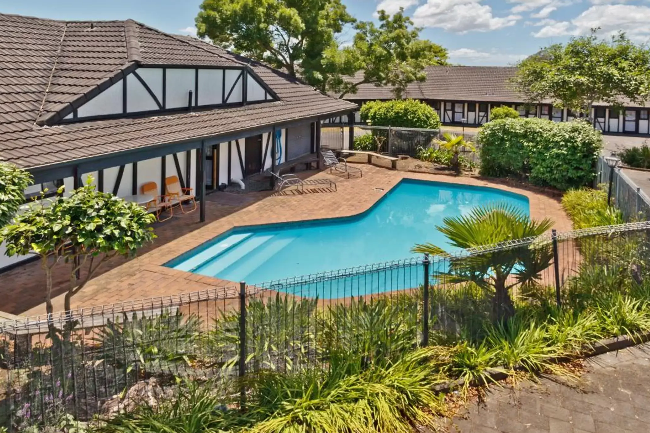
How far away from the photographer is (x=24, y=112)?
424 inches

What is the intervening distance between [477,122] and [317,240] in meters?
34.3

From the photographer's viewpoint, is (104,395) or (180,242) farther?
(180,242)

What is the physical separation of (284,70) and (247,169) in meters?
11.5

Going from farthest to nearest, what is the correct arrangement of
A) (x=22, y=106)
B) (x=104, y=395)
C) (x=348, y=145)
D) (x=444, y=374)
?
(x=348, y=145), (x=22, y=106), (x=444, y=374), (x=104, y=395)

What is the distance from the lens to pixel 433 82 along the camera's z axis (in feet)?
155

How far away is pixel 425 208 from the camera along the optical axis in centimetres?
1859

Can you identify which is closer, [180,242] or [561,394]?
[561,394]

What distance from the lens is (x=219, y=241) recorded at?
13.2m

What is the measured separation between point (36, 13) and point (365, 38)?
1891 centimetres

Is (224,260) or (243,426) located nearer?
(243,426)

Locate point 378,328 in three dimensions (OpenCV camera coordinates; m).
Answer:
(0.65, 1.36, 6.47)

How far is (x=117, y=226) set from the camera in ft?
21.0

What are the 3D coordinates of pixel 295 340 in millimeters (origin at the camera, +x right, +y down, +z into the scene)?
(-342, 1415, 6093)

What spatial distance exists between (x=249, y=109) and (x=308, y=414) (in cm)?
1445

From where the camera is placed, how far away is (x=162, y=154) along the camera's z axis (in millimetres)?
12404

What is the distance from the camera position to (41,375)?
5.13m

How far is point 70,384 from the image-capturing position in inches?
207

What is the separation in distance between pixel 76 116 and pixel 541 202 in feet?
46.6

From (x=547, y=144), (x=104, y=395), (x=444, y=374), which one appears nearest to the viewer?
(x=104, y=395)

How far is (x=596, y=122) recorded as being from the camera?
1513 inches

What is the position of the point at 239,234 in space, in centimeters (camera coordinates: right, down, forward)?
(-227, 47, 1396)

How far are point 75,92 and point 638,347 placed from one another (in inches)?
473
